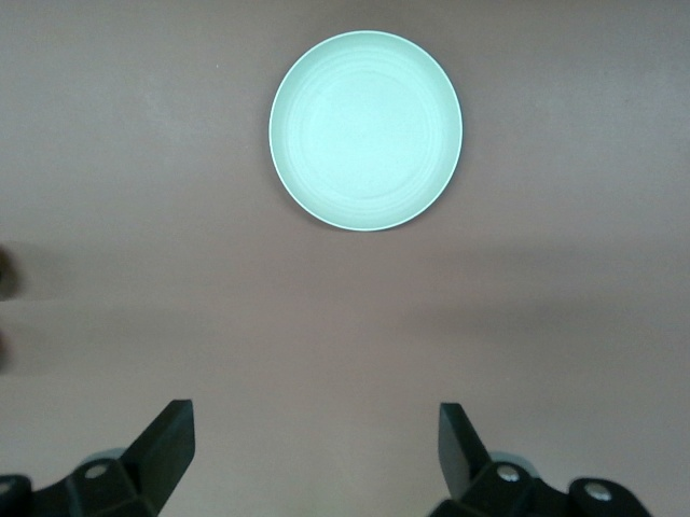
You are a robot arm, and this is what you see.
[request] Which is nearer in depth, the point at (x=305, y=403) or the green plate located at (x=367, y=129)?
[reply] green plate located at (x=367, y=129)
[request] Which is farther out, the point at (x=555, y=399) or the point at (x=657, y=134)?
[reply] point at (x=555, y=399)
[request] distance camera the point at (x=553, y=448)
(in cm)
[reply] 60.2
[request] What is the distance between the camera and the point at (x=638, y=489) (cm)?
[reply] 61.3
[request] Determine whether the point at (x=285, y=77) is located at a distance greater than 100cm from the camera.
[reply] no
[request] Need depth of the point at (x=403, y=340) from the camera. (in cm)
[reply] 56.9
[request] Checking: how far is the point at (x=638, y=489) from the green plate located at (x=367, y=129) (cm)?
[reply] 65.3
